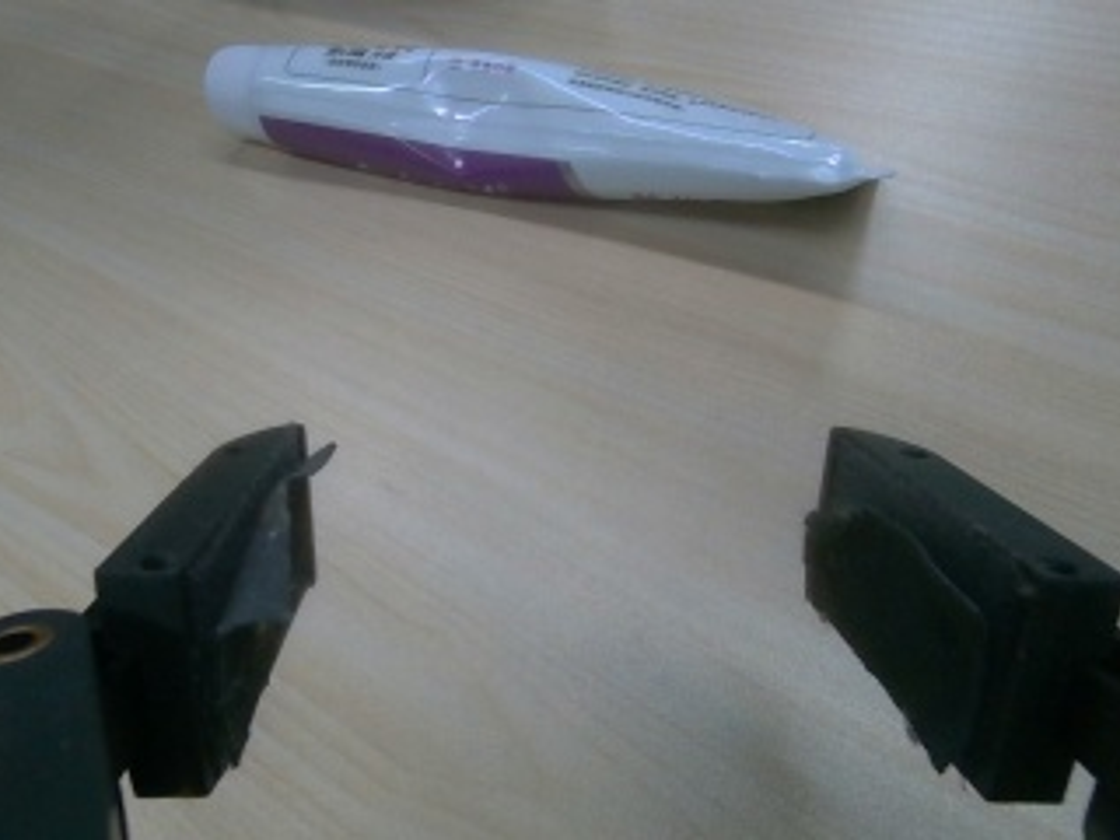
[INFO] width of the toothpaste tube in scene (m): 0.035
